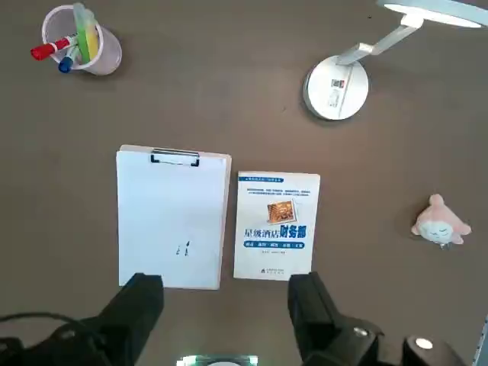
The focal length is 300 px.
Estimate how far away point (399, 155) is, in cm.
62.6
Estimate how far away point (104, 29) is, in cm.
48.3
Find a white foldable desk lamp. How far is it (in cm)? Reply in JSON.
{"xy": [336, 87], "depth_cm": 55.5}
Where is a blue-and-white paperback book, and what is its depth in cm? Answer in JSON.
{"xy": [277, 202], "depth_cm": 61.8}
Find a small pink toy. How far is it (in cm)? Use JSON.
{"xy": [438, 224], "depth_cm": 60.1}
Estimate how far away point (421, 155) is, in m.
0.630
